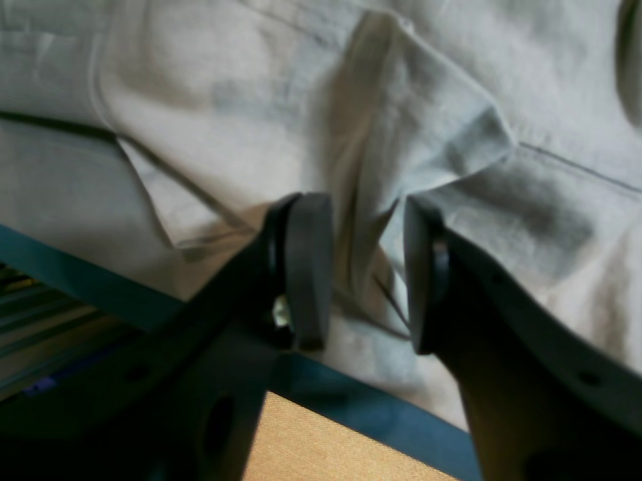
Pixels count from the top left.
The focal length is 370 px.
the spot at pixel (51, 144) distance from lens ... 203 mm.
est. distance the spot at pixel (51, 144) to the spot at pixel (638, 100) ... 259 mm.
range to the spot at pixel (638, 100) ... 110 mm.
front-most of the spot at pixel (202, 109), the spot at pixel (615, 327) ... The spot at pixel (615, 327).
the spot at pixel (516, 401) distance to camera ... 62 mm.
